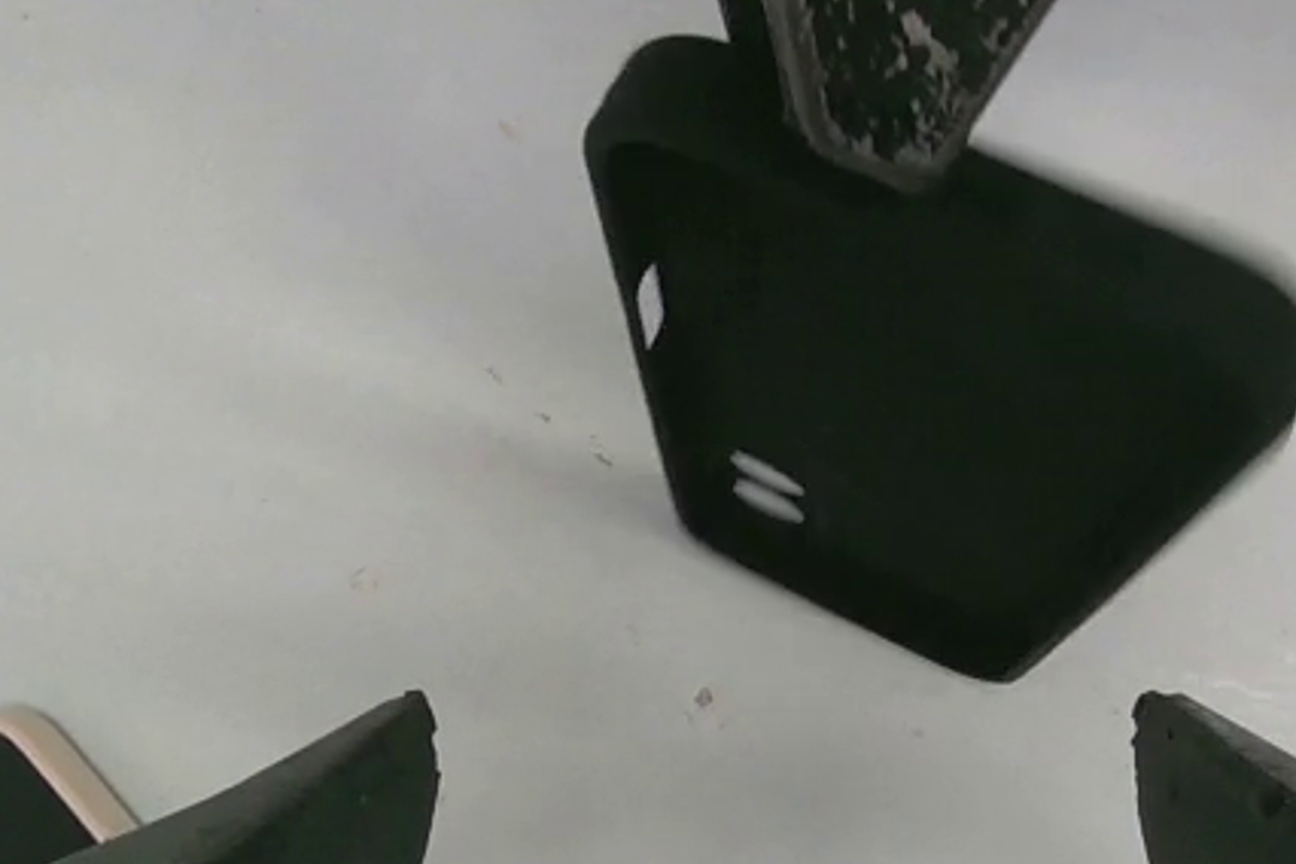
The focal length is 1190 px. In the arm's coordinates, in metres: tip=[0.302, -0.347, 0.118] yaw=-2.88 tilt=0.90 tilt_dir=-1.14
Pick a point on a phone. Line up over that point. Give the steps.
Phone: pixel (10, 798)
Where the gripper would land: (887, 660)
Error right in the picture ≈ -0.216 m
Error up in the picture ≈ -0.035 m
Picture right, in the arm's axes = (cos(yaw), sin(yaw)) = (cos(-2.88), sin(-2.88)) = (-0.966, -0.259)
Picture up, in the arm's axes = (-sin(yaw), cos(yaw)) = (0.259, -0.966)
Move = error right · picture right + error up · picture up = -0.216 · (-0.966, -0.259) + (-0.035) · (0.259, -0.966) = (0.200, 0.090) m
Target = tip + move = (0.302, -0.347) + (0.200, 0.090) = (0.502, -0.257) m
Distance to move = √(0.200² + 0.090²) = 0.219 m
Lined up before moving (within 0.02 m)? 0.219 ≥ 0.02, so no
